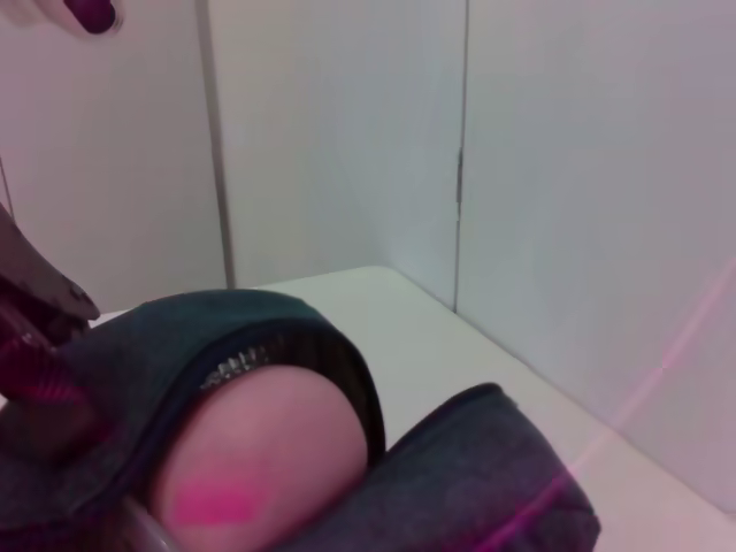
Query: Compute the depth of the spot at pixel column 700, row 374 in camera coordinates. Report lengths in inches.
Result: approximately 16.5 inches
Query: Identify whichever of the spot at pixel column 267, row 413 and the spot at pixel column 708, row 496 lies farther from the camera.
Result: the spot at pixel column 708, row 496
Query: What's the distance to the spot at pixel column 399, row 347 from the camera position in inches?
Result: approximately 24.0 inches
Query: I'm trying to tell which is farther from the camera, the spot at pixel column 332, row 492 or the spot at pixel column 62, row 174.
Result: the spot at pixel column 62, row 174
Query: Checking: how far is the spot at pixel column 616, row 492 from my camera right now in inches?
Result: approximately 17.3 inches
